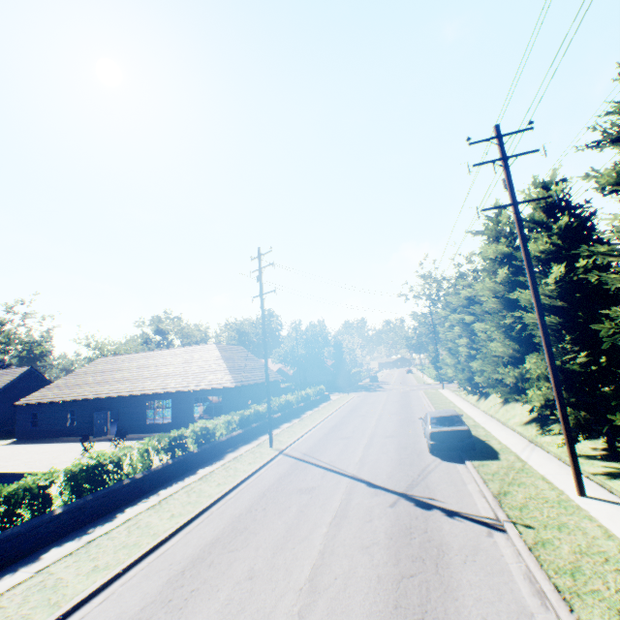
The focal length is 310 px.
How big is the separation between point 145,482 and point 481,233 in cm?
2164

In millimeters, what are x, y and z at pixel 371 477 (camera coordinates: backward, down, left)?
(-11891, 6410, -2360)

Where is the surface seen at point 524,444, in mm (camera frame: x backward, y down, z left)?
(-13930, 6029, -9642)

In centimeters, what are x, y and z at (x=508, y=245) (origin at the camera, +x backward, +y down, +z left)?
(-1742, -362, -1113)

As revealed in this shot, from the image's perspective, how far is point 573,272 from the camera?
1102 centimetres

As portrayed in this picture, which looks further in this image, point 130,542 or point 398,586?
point 130,542

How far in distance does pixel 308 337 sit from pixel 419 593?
58025 mm

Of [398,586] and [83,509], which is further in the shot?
[83,509]

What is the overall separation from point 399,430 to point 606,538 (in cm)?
1293

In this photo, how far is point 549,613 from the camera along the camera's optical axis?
16.7 ft

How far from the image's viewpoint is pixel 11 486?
883 centimetres

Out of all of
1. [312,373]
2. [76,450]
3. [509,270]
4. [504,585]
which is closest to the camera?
[504,585]

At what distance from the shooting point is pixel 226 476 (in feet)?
43.6

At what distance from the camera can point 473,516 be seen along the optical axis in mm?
8336

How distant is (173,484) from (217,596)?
7.78 meters

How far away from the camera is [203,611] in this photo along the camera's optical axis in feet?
19.0

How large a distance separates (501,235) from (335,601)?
62.3ft

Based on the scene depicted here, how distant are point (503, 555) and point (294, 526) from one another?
5075 mm

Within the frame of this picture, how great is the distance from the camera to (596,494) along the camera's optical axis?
28.6ft

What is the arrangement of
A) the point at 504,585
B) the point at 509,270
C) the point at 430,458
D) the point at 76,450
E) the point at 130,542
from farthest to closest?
the point at 76,450, the point at 509,270, the point at 430,458, the point at 130,542, the point at 504,585

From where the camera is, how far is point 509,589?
5.68 m

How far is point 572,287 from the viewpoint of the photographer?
37.4ft

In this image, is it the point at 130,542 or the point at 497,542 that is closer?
the point at 497,542
